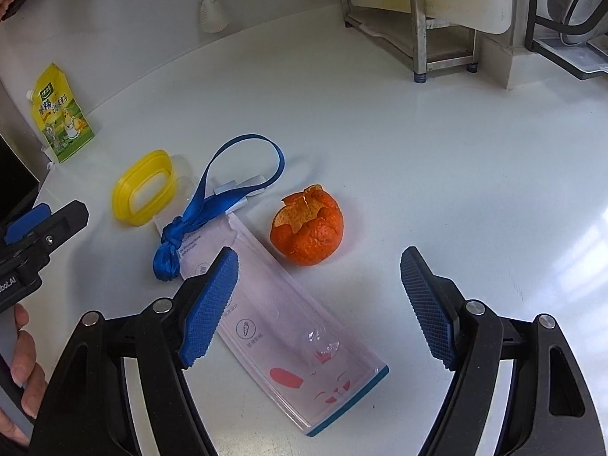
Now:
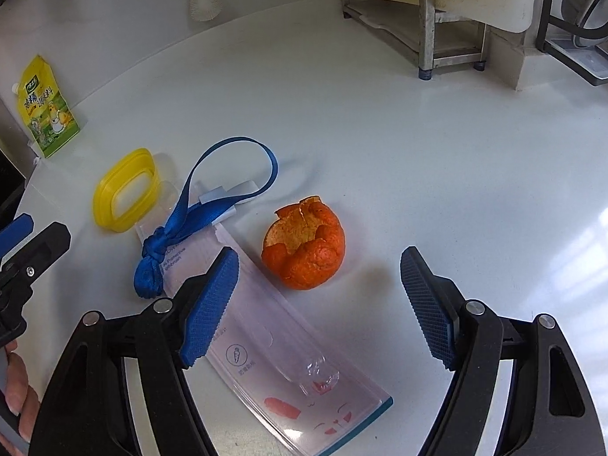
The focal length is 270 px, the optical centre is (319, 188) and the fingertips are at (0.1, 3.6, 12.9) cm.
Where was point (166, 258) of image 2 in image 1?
[182, 245]
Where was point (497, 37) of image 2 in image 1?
[488, 40]
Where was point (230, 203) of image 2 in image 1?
[242, 194]
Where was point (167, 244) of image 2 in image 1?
[184, 231]
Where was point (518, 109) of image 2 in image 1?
[510, 108]
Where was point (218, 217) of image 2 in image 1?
[231, 206]
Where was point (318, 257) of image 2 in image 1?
[319, 234]
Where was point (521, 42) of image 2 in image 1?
[510, 43]
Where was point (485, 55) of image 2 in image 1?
[477, 58]
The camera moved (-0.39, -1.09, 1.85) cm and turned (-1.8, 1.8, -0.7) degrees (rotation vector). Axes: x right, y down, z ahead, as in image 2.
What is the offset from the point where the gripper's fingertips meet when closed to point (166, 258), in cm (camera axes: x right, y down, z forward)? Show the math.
In image 1: (182, 245)
Lens distortion: too large to triangulate
Estimated depth ≈ 13.9 cm
Right of the camera ≈ -9.1 cm
Down from the camera ≈ 4.2 cm
Offset = (right, down, depth) - fingertips = (-9.1, 4.2, 13.9) - (0.1, 3.6, 12.9) = (-9.2, 0.6, 1.0) cm
Would the fingertips close on that exact spot? no
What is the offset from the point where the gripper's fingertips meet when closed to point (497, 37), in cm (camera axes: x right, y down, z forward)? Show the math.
In image 1: (488, 40)
Lens distortion: too large to triangulate
Estimated depth ≈ 18.5 cm
Right of the camera ≈ 17.0 cm
Down from the camera ≈ -14.4 cm
Offset = (right, down, depth) - fingertips = (17.0, -14.4, 18.5) - (0.1, 3.6, 12.9) = (16.9, -18.0, 5.6) cm
Would the fingertips close on that exact spot? no
